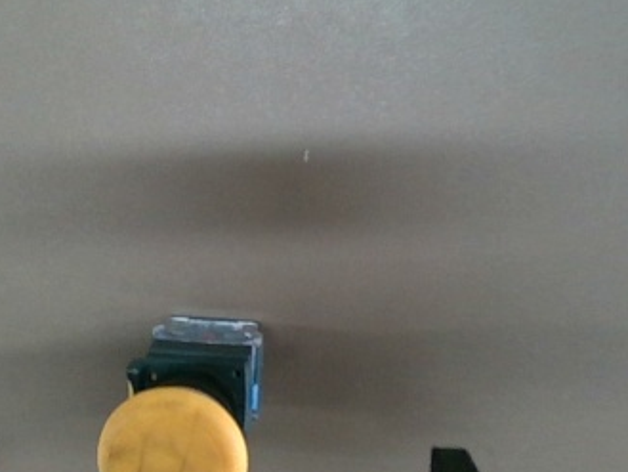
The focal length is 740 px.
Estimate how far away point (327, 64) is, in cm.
24.8
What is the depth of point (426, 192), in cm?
25.3
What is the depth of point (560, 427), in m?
0.262
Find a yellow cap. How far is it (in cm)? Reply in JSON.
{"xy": [172, 448], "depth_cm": 18.8}
